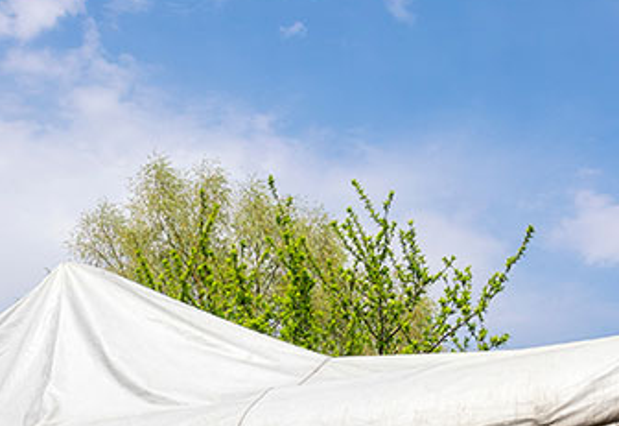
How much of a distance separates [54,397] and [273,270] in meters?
19.9

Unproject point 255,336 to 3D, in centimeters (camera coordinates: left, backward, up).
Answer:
(34, -801, -78)

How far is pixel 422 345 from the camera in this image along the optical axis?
15780 millimetres

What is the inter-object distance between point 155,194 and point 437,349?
16842 millimetres

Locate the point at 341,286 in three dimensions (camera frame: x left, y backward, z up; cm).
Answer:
(-43, -1703, -99)

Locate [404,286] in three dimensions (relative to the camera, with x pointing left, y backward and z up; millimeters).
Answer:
(-1210, -16251, -942)

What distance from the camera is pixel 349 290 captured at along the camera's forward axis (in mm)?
17152

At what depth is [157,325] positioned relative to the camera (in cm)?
810

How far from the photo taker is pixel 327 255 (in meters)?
26.6

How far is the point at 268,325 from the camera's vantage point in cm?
1647

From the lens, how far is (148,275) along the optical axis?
57.7 ft

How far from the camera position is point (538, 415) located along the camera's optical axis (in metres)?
6.01

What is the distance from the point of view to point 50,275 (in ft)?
27.8

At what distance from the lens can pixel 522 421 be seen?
19.8 ft
